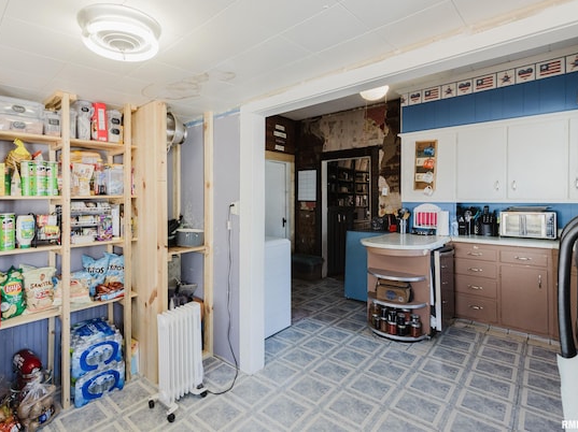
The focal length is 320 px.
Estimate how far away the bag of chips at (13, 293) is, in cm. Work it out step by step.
Edges: (12, 266), (12, 317)
True size ≈ 34.0 cm
Apparent size = 317 - 266 = 51 px
Distance from the camera = focal length · true size / apparent size = 320 · 34.0 / 51 = 213.3 cm
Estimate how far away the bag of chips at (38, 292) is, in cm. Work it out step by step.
Edges: (33, 266), (33, 312)
True size ≈ 32.3 cm
Apparent size = 312 - 266 = 46 px
Distance from the camera = focal length · true size / apparent size = 320 · 32.3 / 46 = 224.7 cm
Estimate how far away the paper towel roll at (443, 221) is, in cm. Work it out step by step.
Edges: (444, 210), (442, 236)
True size ≈ 30.0 cm
Apparent size = √((444 - 442)² + (236 - 210)²) = 26 px
Distance from the camera = focal length · true size / apparent size = 320 · 30.0 / 26 = 369.2 cm
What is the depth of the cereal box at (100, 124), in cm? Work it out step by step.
Edges: (99, 102), (99, 141)
True size ≈ 29.6 cm
Apparent size = 141 - 102 = 39 px
Distance from the camera = focal length · true size / apparent size = 320 · 29.6 / 39 = 242.9 cm
